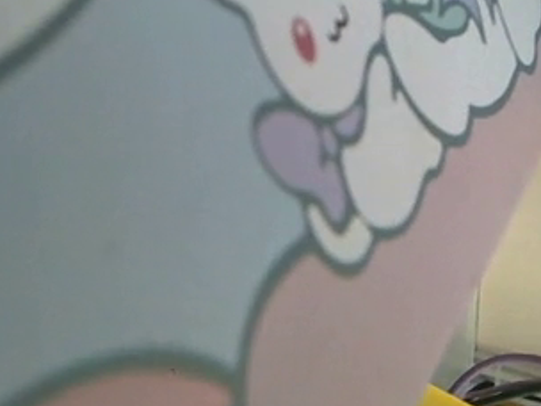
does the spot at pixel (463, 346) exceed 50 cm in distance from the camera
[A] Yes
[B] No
[A] Yes
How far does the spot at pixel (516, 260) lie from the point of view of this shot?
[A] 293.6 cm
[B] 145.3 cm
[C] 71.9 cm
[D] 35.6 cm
[C] 71.9 cm
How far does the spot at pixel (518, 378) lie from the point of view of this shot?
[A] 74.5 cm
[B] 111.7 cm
[A] 74.5 cm
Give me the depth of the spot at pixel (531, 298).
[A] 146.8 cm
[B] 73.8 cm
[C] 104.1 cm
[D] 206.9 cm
[B] 73.8 cm
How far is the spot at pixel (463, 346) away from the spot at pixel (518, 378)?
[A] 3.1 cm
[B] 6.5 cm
[B] 6.5 cm
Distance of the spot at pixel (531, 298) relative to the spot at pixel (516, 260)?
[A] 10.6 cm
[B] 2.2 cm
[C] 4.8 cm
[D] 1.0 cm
[C] 4.8 cm
